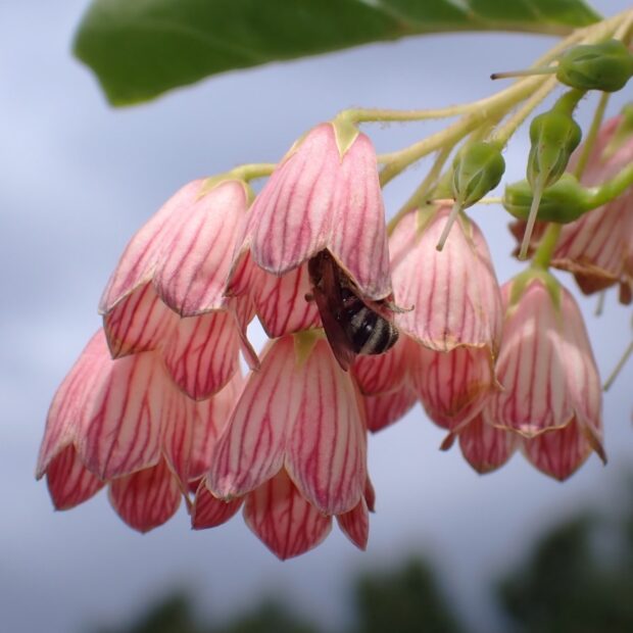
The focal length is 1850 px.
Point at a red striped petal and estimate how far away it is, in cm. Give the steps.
Location: (324, 211)
Endpoints: (297, 146), (369, 297)
Span in the image = sqrt((369 - 297)^2 + (297 - 146)^2) = 167 px
True span: about 1.1 cm
Depth = focal length * true span / span in the image = 1850 * 1.1 / 167 = 12.2 cm
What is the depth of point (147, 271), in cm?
12.6
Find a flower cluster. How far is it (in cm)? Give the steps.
Location: (314, 351)
Endpoints: (53, 400), (621, 282)
Span in the image = sqrt((621 - 53)^2 + (400 - 282)^2) = 580 px
True span: about 4.1 cm
Depth = focal length * true span / span in the image = 1850 * 4.1 / 580 = 13.1 cm
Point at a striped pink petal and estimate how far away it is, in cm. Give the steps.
Location: (326, 435)
Endpoints: (320, 341), (332, 513)
Span in the image = sqrt((332 - 320)^2 + (513 - 341)^2) = 172 px
True span: about 1.2 cm
Depth = focal length * true span / span in the image = 1850 * 1.2 / 172 = 12.9 cm
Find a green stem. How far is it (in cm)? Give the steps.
Location: (488, 104)
Endpoints: (380, 176), (629, 12)
Span in the image = sqrt((629 - 380)^2 + (176 - 12)^2) = 298 px
True span: about 2.1 cm
Depth = focal length * true span / span in the image = 1850 * 2.1 / 298 = 13.0 cm
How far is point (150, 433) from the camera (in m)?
0.131
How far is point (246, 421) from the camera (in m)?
0.128
